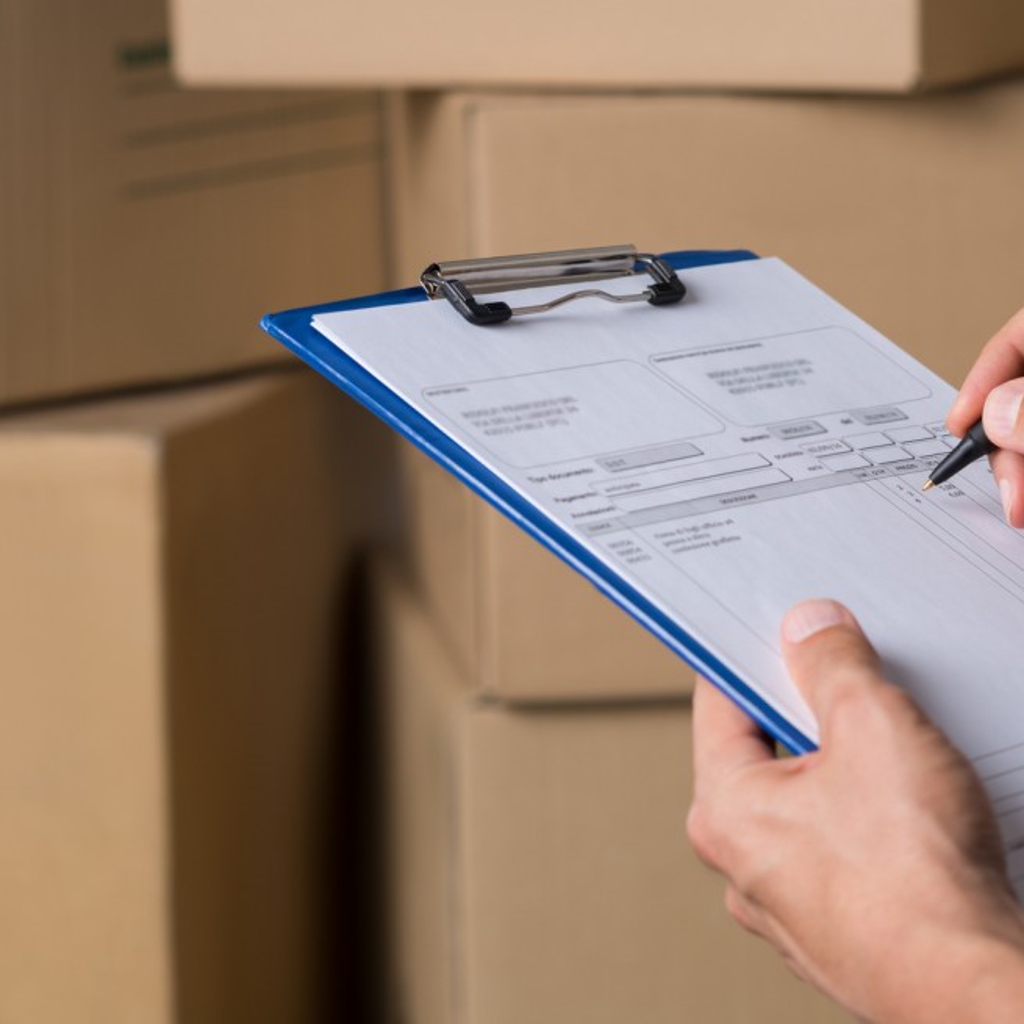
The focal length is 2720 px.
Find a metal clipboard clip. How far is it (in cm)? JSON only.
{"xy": [544, 275], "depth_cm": 85.5}
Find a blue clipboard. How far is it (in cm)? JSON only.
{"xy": [715, 673], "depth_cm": 72.9}
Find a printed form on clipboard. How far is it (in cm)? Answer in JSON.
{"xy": [940, 580], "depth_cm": 78.4}
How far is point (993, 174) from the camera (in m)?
1.159
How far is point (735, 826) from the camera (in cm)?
73.4
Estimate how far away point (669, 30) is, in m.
1.121
